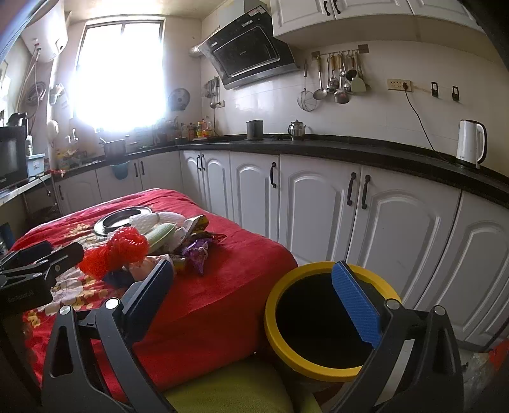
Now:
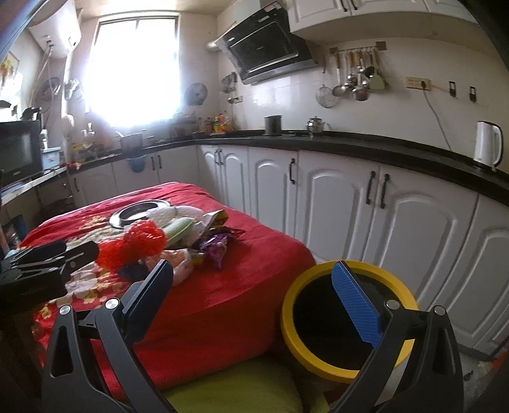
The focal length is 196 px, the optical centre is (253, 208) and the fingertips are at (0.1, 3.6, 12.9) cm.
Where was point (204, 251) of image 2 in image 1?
[185, 257]
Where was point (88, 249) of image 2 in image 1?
[73, 252]
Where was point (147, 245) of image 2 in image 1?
[130, 252]
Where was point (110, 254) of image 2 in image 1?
[94, 261]
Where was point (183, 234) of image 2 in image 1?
[164, 240]
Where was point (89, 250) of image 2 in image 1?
[73, 253]
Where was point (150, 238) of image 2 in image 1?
[132, 244]
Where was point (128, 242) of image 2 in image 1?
[112, 248]
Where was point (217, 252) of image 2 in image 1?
[198, 257]
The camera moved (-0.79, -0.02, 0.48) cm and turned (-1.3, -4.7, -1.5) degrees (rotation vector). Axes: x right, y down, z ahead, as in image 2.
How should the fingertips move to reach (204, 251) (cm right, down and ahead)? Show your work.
Same point in image 1: (185, 257)
Lens distortion: small
Corrected for the turn = (185, 257) rotated by (1.3, 4.7, 1.5) degrees = (202, 250)
Parallax in x = 202 - 204 = -2 px, too small to triangulate
Depth by eye ≈ 33.3 cm
Right of the camera ≈ -8.6 cm
Down from the camera ≈ 7.6 cm
Offset = (right, down, depth) - fingertips = (-8.6, 7.6, 33.3) - (0.1, 3.6, 12.9) = (-8.7, 4.0, 20.4) cm
Is that point where the fingertips would close? no
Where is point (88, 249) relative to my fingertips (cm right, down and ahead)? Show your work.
Same point in image 1: (73, 252)
Lens distortion: too large to triangulate
Depth by eye ≈ 12.8 cm
Right of the camera ≈ -15.0 cm
Down from the camera ≈ 3.7 cm
Offset = (right, down, depth) - fingertips = (-15.0, 3.7, 12.8) - (0.1, 3.6, 12.9) = (-15.1, 0.1, -0.1) cm
Is that point where the fingertips would close? no
